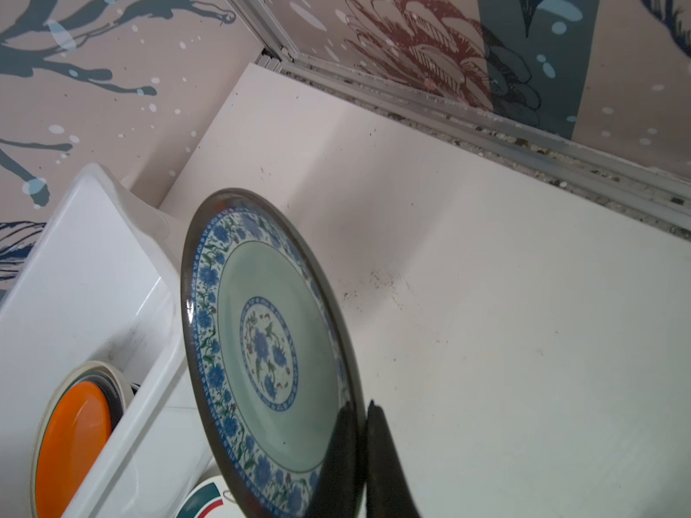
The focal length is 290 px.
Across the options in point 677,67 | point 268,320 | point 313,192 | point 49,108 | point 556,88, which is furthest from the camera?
point 49,108

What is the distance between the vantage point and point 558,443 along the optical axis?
0.201 meters

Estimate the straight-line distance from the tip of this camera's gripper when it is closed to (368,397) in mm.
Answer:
197

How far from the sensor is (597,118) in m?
0.241

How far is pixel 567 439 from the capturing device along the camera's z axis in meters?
0.199

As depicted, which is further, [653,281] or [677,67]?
[653,281]

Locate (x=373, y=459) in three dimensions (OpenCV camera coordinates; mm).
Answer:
(7, 45, 71)

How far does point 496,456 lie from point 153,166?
0.627m

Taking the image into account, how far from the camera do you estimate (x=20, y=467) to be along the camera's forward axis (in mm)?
426

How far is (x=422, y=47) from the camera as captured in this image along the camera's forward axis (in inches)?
12.06

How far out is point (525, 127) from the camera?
30.8 centimetres

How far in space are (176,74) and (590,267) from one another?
0.613m

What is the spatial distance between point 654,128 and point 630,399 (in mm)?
194

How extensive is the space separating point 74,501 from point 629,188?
1.600 feet

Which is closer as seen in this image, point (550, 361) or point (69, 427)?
point (550, 361)

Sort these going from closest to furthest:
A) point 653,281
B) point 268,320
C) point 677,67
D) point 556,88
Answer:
point 268,320 → point 677,67 → point 653,281 → point 556,88

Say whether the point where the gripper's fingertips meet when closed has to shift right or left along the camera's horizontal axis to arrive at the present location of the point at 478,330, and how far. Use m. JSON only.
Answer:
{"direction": "right", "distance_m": 0.111}

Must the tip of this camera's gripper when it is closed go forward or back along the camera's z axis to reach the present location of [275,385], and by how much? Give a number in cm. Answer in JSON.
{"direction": "forward", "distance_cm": 5.4}

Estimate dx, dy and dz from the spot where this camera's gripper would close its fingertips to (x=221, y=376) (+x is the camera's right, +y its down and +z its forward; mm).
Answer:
(-72, 12, 70)

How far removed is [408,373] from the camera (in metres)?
0.264

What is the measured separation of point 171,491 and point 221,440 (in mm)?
219

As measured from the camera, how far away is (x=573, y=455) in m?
0.196

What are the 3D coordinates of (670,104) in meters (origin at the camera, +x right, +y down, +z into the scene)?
(0.231, -0.103, 0.191)

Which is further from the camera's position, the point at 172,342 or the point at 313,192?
the point at 313,192

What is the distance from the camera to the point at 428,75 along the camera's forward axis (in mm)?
345

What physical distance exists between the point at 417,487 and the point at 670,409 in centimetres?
18.3

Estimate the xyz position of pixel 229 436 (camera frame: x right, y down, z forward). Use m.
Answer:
(-0.060, 0.087, 0.157)
